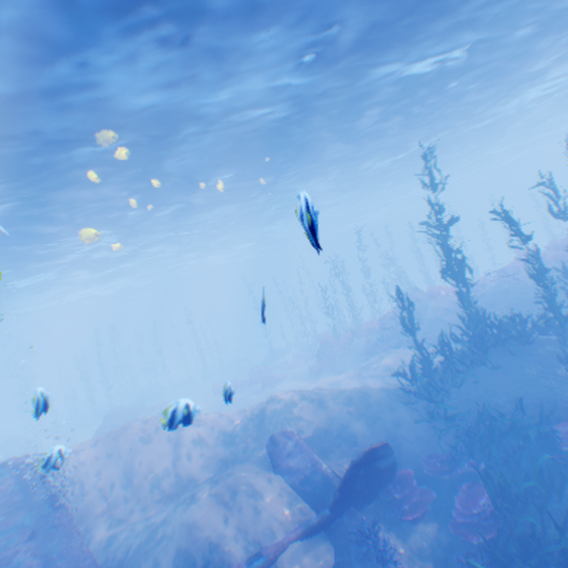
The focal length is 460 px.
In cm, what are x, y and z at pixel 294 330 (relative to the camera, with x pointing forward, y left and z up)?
(4827, -112, -437)

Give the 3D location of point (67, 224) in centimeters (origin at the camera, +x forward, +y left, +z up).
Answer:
(2482, 1145, 332)

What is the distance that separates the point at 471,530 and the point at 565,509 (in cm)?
199

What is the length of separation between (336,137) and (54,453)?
20081mm

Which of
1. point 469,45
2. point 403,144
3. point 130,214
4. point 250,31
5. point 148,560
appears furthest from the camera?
point 403,144

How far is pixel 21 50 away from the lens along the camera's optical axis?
9.83m

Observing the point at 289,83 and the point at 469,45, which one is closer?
the point at 289,83

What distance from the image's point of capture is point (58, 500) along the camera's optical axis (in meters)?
12.7

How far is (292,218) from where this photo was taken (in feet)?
166

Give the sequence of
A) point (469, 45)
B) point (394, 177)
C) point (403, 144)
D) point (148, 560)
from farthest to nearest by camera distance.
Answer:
point (394, 177) → point (403, 144) → point (469, 45) → point (148, 560)

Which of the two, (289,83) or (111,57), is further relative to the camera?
(289,83)

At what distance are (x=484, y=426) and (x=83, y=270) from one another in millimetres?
36384

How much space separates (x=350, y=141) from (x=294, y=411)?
1679 centimetres

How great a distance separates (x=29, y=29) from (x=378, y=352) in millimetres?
20552

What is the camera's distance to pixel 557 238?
24.4m

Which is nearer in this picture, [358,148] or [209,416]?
[209,416]

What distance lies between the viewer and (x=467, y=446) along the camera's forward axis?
1267 cm

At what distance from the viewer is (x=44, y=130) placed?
1377 cm

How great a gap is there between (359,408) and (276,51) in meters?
11.1

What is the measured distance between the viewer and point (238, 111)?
55.2 feet

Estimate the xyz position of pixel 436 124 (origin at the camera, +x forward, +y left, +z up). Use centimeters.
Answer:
(2852, -985, 1038)

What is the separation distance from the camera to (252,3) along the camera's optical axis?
1055 cm

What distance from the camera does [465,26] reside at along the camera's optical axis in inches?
609
